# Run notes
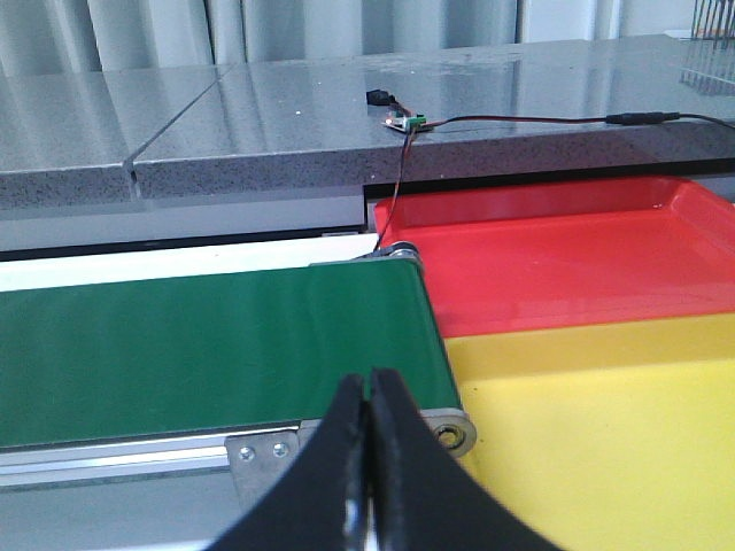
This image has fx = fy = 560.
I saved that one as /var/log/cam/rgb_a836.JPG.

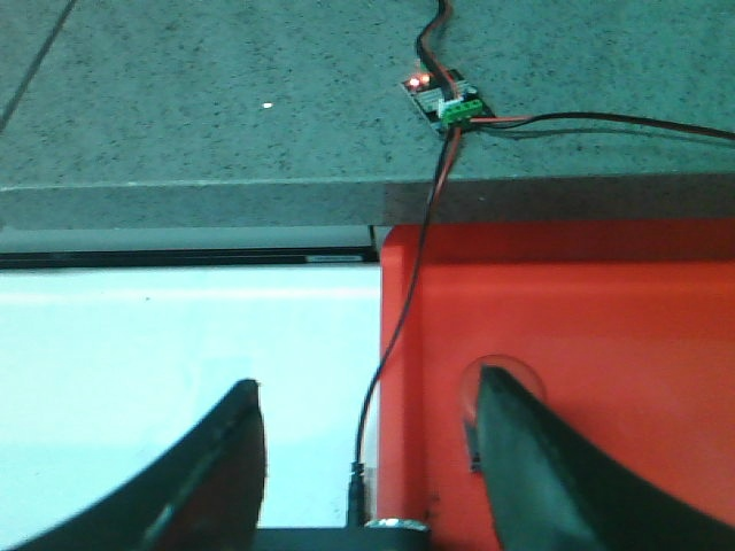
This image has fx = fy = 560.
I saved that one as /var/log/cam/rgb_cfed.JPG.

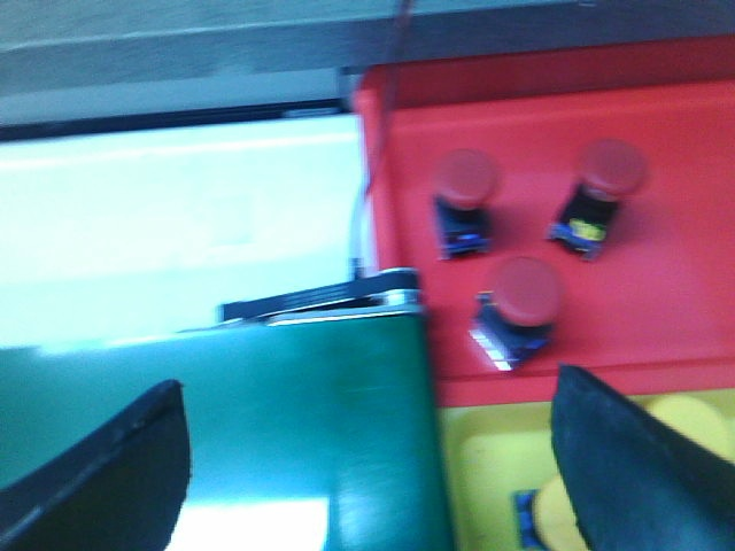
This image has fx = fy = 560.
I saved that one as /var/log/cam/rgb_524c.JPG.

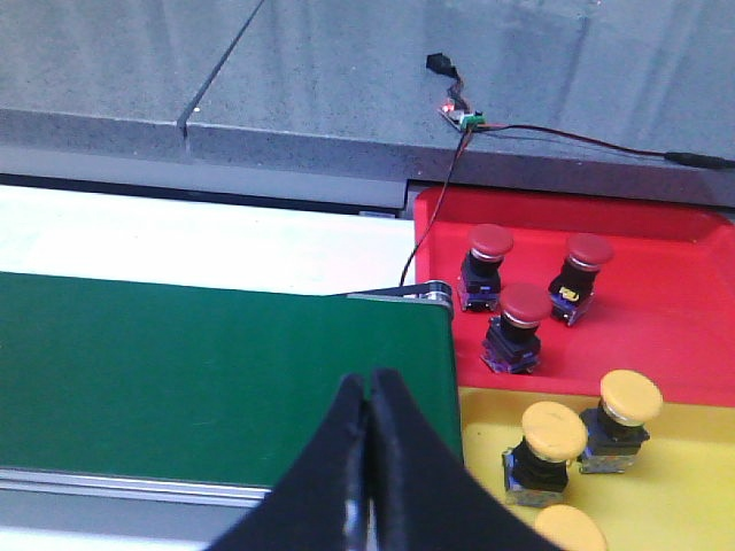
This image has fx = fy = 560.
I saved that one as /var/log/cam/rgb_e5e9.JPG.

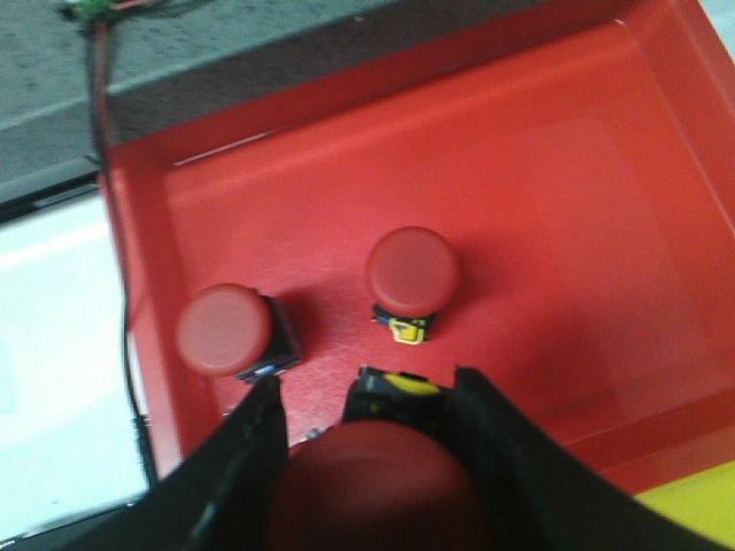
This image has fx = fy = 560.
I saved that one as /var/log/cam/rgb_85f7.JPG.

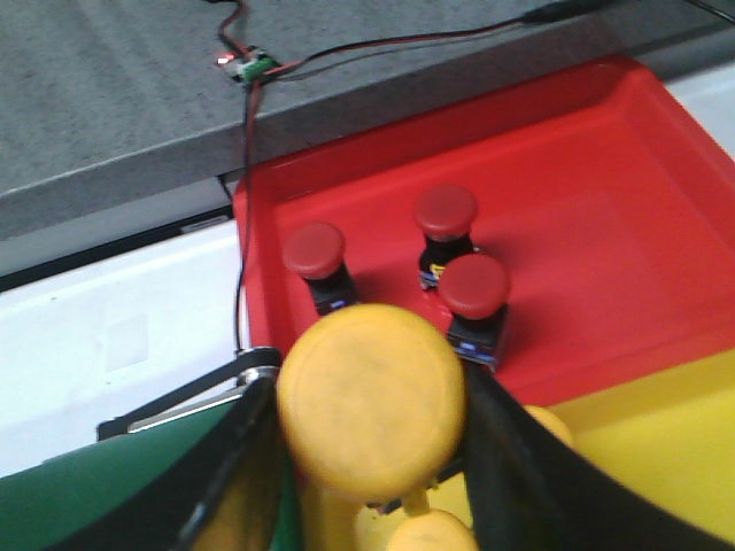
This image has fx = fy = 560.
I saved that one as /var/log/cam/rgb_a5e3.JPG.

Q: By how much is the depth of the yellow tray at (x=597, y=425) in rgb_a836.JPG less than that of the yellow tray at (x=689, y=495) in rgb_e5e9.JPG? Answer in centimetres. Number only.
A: 5
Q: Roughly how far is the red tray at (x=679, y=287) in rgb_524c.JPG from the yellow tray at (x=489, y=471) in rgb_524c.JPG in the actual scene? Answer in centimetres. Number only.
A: 17
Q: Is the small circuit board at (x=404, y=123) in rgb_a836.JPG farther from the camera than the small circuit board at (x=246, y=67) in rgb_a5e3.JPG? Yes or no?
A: Yes
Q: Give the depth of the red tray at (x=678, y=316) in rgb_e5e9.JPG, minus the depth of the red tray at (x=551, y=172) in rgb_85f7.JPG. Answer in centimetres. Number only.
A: 21
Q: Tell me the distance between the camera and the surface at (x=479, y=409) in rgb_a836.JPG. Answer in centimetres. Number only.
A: 36
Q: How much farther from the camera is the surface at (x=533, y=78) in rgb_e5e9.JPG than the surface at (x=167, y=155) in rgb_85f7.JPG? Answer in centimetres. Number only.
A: 36
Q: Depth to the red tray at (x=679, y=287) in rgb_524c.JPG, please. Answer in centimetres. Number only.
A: 36
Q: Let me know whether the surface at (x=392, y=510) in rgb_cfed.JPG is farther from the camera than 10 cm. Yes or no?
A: Yes
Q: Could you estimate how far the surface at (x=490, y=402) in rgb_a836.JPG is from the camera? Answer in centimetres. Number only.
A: 36
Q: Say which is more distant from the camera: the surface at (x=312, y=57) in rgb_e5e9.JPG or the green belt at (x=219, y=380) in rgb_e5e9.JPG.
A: surface at (x=312, y=57) in rgb_e5e9.JPG
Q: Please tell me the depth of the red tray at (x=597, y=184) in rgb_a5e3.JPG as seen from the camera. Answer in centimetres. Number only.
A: 41
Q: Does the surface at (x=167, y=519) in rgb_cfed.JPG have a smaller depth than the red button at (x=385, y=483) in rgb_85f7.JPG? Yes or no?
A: Yes
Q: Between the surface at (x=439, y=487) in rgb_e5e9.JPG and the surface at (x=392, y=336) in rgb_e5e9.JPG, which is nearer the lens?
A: surface at (x=439, y=487) in rgb_e5e9.JPG
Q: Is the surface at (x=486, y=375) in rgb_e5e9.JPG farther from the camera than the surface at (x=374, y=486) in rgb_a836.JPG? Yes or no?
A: Yes
